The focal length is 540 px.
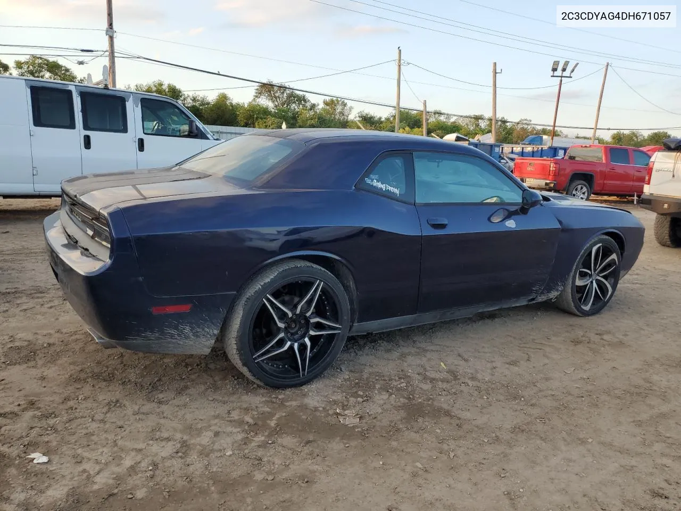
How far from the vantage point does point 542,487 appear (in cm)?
238

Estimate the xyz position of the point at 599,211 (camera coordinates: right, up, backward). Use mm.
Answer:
(2282, 386, -4723)

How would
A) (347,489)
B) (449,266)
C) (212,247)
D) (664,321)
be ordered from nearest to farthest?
(347,489), (212,247), (449,266), (664,321)

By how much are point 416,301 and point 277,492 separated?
5.46ft

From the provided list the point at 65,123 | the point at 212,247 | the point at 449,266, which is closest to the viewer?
the point at 212,247

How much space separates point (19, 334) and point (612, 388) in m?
3.94

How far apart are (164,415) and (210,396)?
30 centimetres

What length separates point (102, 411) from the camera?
2771 mm

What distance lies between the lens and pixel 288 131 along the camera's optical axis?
3.96m

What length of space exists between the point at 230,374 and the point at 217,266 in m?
0.86

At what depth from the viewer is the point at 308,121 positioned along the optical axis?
43969 millimetres

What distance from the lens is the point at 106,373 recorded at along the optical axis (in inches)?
125

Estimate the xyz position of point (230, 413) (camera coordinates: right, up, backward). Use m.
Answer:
(-0.58, -0.84, -2.85)

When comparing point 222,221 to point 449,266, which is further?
point 449,266

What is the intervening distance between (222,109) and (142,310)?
42.1 m

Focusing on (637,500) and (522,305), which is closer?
(637,500)

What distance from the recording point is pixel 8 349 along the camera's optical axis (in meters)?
3.41

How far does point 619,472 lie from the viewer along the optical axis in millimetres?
2527

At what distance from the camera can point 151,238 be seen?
2.56 meters

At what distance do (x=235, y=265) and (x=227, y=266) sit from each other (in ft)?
0.15

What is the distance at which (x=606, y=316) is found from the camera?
4.90 m

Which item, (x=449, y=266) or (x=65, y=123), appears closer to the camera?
(x=449, y=266)

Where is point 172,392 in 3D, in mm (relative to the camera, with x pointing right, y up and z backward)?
(-950, -770, -3027)
